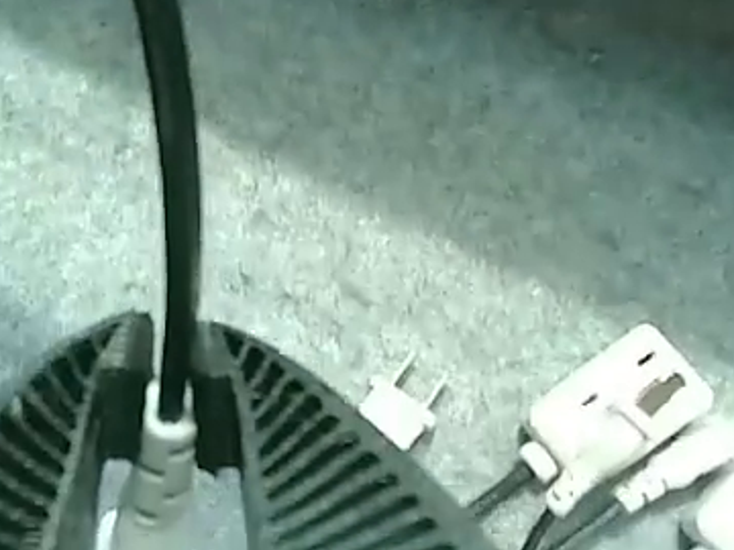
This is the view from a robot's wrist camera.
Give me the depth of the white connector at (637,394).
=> Roughly 0.267 m from the viewpoint.
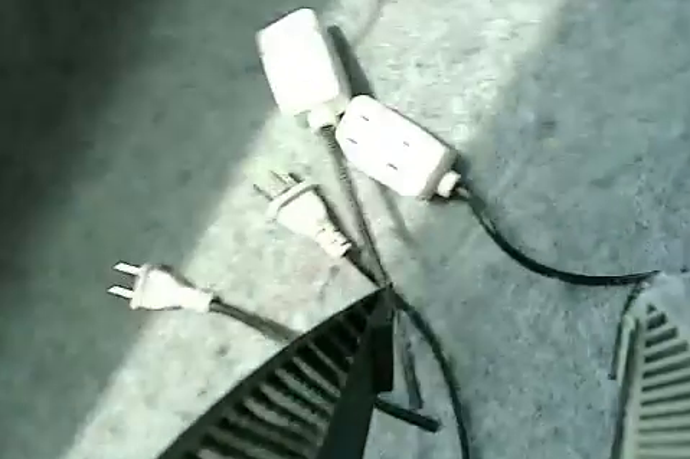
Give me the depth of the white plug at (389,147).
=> Roughly 0.285 m from the viewpoint.
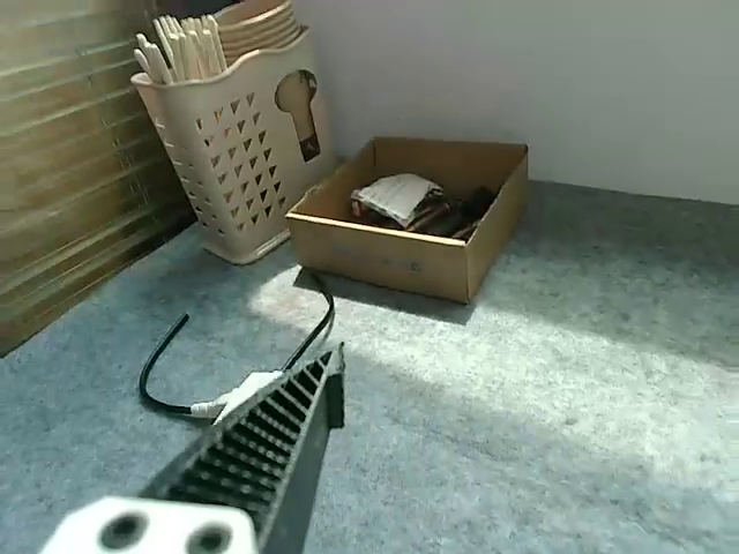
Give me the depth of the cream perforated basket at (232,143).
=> Roughly 0.408 m from the viewpoint.
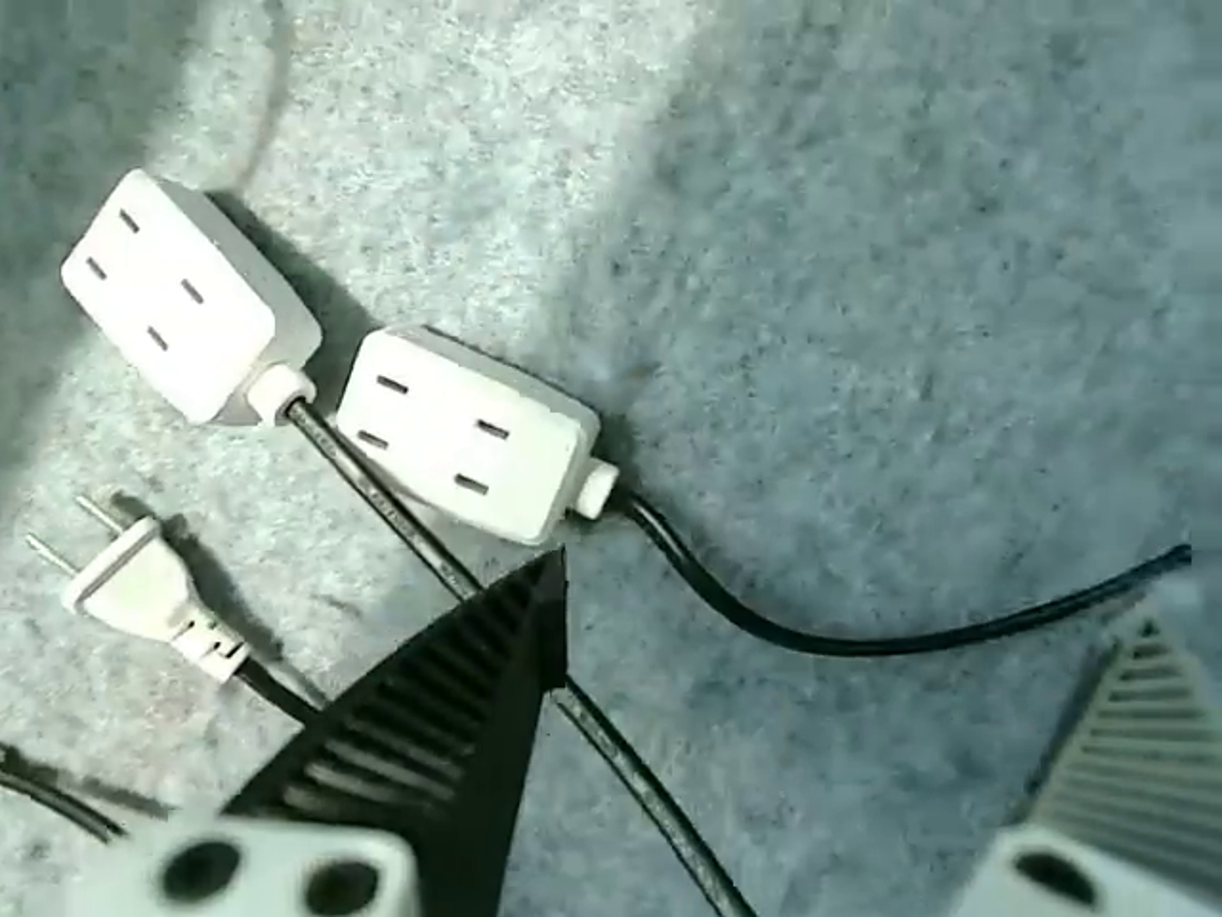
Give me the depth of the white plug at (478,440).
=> Roughly 0.169 m from the viewpoint.
